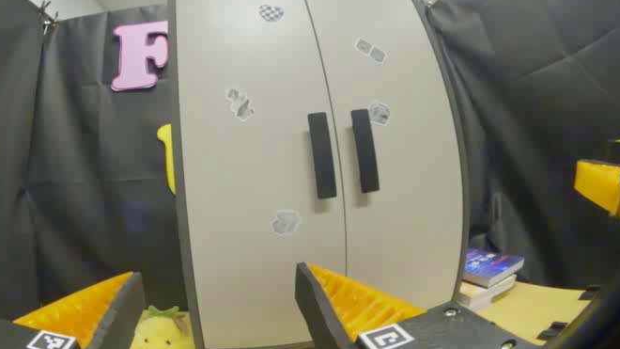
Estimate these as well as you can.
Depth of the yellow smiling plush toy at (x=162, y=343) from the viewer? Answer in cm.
That's 52.3 centimetres.

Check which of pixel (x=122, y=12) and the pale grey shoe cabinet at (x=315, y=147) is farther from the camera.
Pixel (x=122, y=12) is farther.

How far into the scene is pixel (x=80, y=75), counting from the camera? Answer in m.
Around 0.861 metres.

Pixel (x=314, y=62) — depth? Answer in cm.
Roughly 48.9 centimetres.

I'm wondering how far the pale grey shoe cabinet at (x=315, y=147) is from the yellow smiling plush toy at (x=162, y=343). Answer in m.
I'd say 0.580 metres.

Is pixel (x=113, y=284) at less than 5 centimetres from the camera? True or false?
False.

